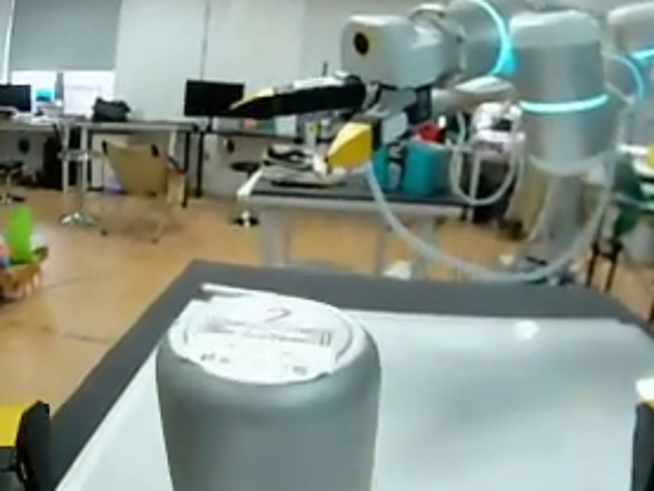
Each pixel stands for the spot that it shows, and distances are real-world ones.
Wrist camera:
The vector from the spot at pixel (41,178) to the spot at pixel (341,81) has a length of 513.8cm.
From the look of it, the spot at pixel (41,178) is 461.8cm from the camera.
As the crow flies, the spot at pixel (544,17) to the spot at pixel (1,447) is 55.7cm.
